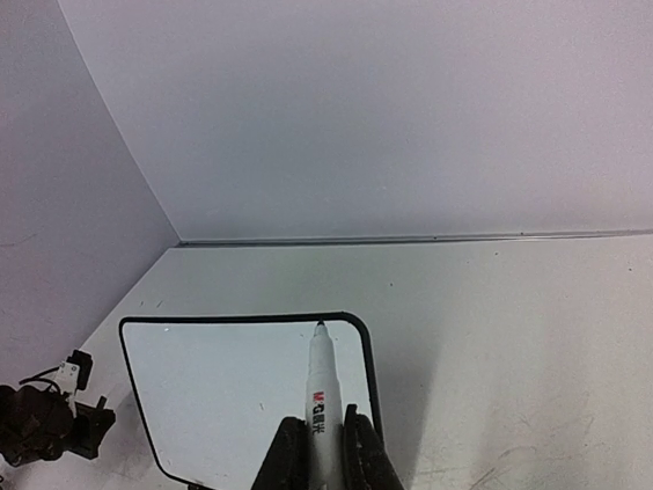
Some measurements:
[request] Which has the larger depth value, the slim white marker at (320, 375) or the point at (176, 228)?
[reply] The point at (176, 228), I'd say.
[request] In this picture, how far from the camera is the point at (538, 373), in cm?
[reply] 39.5 centimetres.
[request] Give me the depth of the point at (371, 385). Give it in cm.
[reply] Maybe 29.2 centimetres.
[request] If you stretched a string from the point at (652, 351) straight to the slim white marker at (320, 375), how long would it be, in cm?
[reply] Somewhere around 45.4 centimetres.
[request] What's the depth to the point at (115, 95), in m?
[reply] The camera is 0.799 metres from the point at (115, 95).
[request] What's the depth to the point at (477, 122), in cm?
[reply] Maybe 52.5 centimetres.
